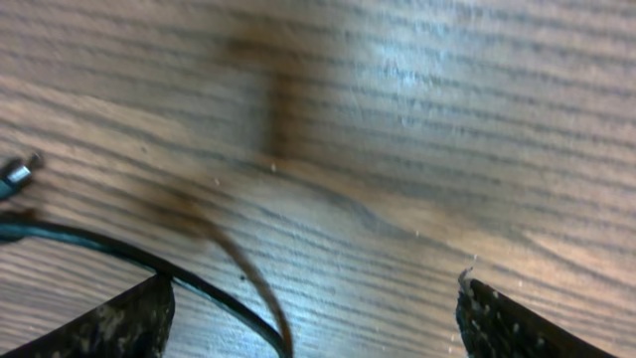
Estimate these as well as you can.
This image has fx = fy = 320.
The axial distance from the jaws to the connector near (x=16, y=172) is 0.9 inches.
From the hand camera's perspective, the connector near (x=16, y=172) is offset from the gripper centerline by 1.1 inches up.
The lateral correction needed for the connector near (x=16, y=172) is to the left.
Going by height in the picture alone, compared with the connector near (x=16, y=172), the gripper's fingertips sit lower.
